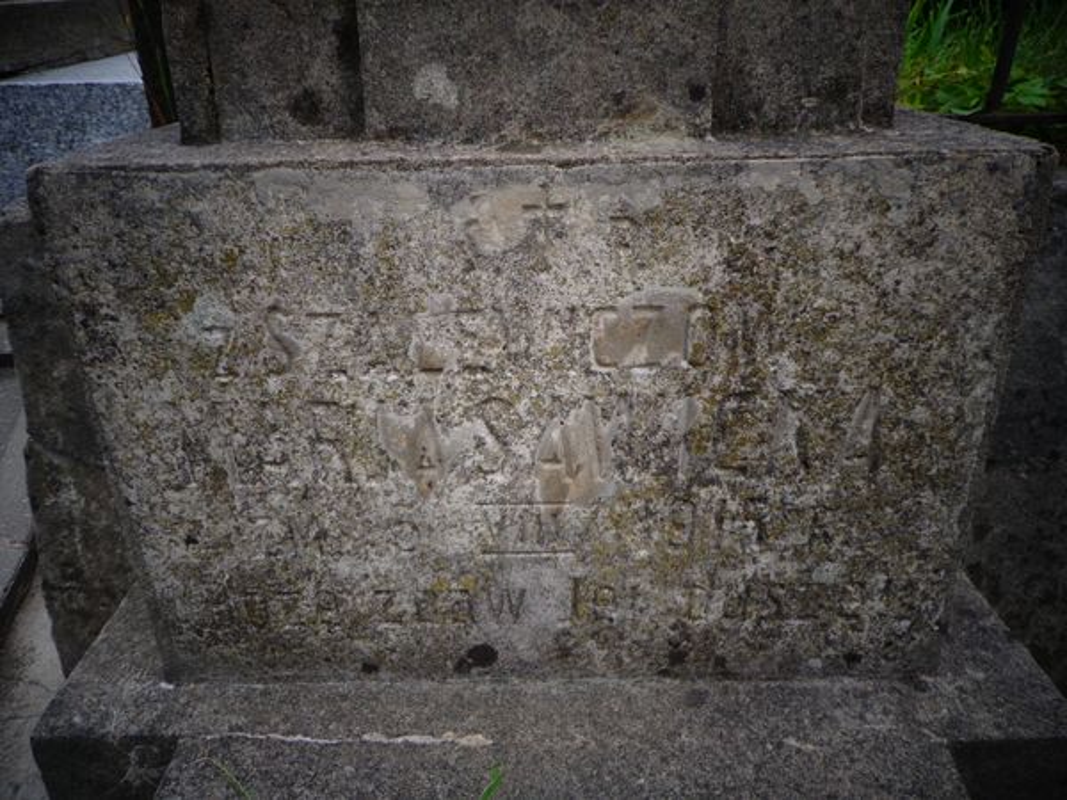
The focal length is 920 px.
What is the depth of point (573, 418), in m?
0.576
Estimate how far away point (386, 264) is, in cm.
53.8
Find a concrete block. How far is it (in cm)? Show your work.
Pixel: (545, 393)
Opposite edges: (89, 393), (993, 386)
Apparent size = sqrt((993 - 89)^2 + (393 - 386)^2) = 904 px
True size: about 55.5 cm
Depth = focal length * true size / apparent size = 920 * 55.5 / 904 = 56.5 cm
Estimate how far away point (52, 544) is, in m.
0.760
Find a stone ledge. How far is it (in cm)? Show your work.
Pixel: (543, 153)
Opposite edges: (31, 175), (1048, 146)
Apparent size = sqrt((1048 - 31)^2 + (175 - 146)^2) = 1017 px
True size: about 58.4 cm
Depth = focal length * true size / apparent size = 920 * 58.4 / 1017 = 52.8 cm
